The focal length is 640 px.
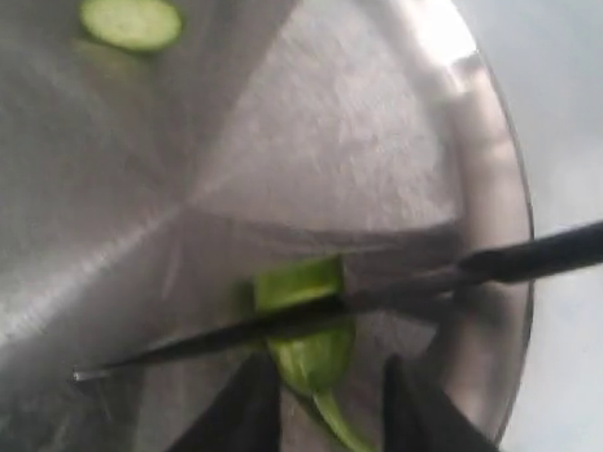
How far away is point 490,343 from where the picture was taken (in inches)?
8.94

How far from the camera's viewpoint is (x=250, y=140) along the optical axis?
7.89 inches

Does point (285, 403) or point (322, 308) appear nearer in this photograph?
point (322, 308)

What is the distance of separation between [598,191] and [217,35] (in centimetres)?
17.5

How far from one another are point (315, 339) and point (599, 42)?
0.722 ft

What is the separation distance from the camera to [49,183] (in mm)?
169

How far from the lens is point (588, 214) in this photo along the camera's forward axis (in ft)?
0.874

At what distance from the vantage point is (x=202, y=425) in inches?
3.53

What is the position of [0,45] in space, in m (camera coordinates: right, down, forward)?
(-0.078, -0.047, 0.171)

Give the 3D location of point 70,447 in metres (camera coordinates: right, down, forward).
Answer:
(-0.056, 0.054, 0.159)

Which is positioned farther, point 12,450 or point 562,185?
point 562,185

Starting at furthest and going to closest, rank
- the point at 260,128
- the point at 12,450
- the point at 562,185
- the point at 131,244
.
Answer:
the point at 562,185
the point at 260,128
the point at 131,244
the point at 12,450

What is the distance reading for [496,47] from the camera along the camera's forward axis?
260mm

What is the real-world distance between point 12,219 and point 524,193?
183mm

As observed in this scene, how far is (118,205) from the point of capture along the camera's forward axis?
177mm

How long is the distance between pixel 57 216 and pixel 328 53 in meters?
0.106

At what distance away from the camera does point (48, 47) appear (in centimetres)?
17.7

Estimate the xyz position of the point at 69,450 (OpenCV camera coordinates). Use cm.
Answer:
(-5.6, 5.5, 15.9)

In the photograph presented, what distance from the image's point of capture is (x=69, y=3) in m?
0.182

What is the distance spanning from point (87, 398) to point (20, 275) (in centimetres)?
3.5

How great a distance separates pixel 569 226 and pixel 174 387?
0.174m

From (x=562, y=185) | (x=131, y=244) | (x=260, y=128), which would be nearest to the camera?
(x=131, y=244)

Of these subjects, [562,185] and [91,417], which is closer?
[91,417]
